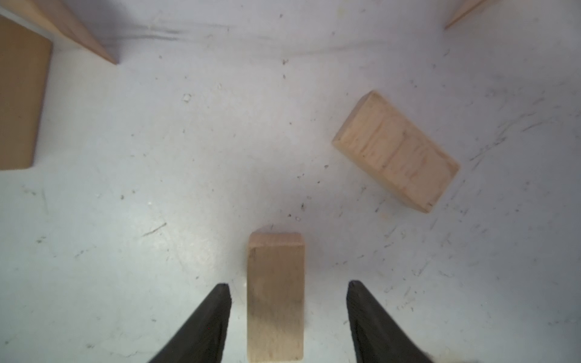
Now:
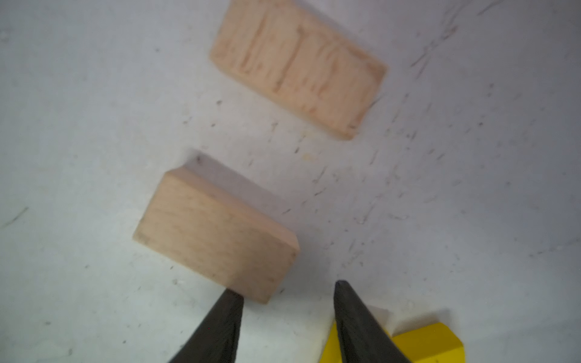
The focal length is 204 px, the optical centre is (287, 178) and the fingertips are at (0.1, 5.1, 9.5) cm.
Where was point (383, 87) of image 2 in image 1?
[454, 178]
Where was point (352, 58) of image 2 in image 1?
[437, 156]
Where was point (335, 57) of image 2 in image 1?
[425, 154]
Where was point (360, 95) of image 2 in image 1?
[438, 183]
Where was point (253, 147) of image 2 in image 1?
[344, 202]
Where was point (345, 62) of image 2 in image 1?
[432, 158]
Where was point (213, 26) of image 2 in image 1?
[334, 114]
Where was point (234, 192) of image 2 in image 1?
[323, 235]
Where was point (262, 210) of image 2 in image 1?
[342, 252]
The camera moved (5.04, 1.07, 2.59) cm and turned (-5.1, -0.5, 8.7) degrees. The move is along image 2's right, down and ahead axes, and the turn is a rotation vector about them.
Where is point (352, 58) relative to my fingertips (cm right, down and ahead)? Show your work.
In image 1: (437, 156)
Lens distortion: small
Corrected for the turn = (437, 156) rotated by (5.1, 0.5, -8.7) degrees = (436, 114)
Shift in x = 436 - 352 = 84 px
Pixels from centre = 436 - 287 = 149 px
Depth = (focal length * move right - pixels from centre * move ahead) / shift = (204 * 5.04 - 149 * 2.59) / 84 = (1028.16 - 385.91) / 84 = 642.25 / 84 = 7.6 cm
Right of the camera ~ 2.5 cm
Down from the camera ~ -4.2 cm
From the fingertips = (right, down, depth) - fingertips = (2.5, -4.2, 7.6) - (0.1, 5.1, 9.5) = (2.4, -9.3, -1.9) cm
Between the fingers? no
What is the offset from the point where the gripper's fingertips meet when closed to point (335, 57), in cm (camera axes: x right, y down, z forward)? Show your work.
In image 1: (425, 154)
Lens distortion: small
Corrected for the turn = (425, 154) rotated by (5.1, 0.5, -8.7) degrees = (424, 114)
Shift in x = 424 - 335 = 89 px
Pixels from centre = 424 - 287 = 137 px
Depth = (focal length * move right - pixels from centre * move ahead) / shift = (204 * 5.04 - 137 * 2.59) / 89 = (1028.16 - 354.83) / 89 = 673.33 / 89 = 7.6 cm
Right of the camera ~ 1.8 cm
Down from the camera ~ -4.2 cm
From the fingertips = (right, down, depth) - fingertips = (1.8, -4.2, 7.6) - (0.1, 5.1, 9.5) = (1.7, -9.3, -1.9) cm
Between the fingers? no
